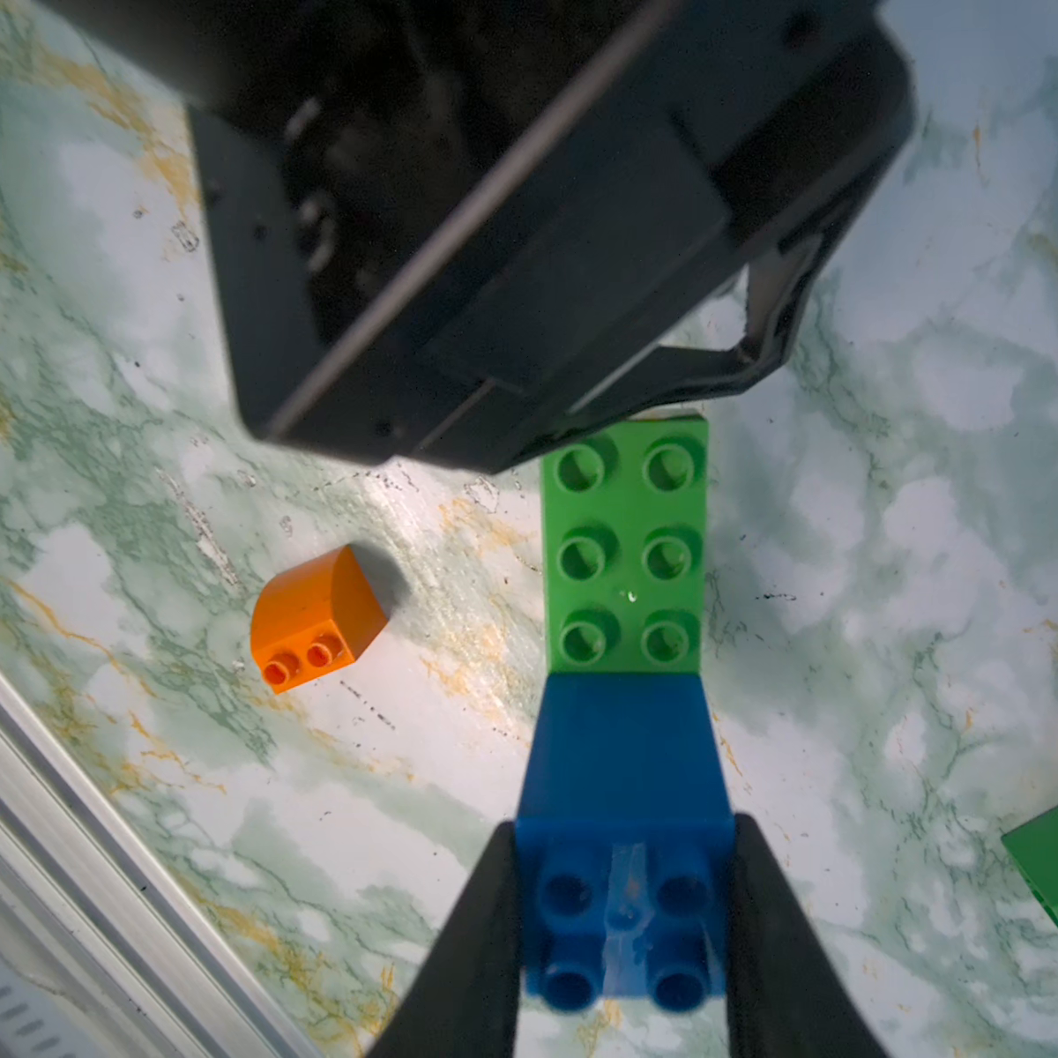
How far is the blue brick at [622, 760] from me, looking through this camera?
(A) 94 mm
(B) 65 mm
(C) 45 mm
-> (A) 94 mm
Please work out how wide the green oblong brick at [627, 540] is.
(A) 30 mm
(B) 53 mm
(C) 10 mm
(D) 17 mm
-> (A) 30 mm
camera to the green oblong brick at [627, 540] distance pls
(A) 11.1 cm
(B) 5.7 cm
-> (A) 11.1 cm
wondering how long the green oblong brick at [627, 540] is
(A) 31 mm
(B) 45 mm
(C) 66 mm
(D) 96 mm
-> (B) 45 mm
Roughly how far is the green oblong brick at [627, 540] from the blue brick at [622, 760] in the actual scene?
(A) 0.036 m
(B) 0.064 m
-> (A) 0.036 m
